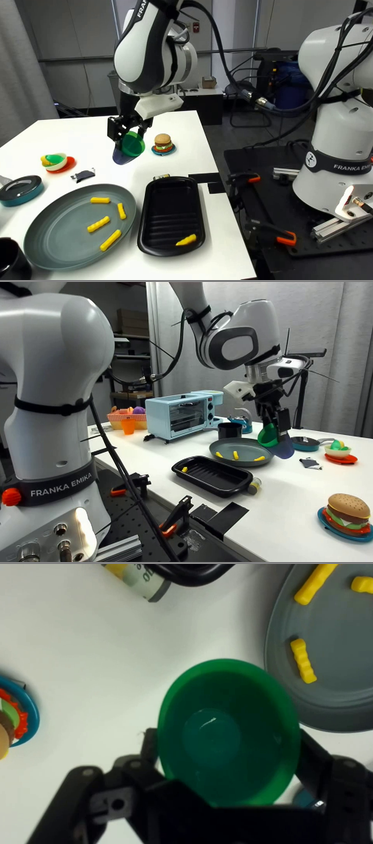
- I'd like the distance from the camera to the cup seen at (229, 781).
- The range from the camera to the cup seen at (229, 781) is 169 millimetres.
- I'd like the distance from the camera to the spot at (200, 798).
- The range from the camera to the spot at (200, 798) is 93 millimetres.
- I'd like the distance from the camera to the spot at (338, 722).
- The range from the camera to the spot at (338, 722) is 349 millimetres.
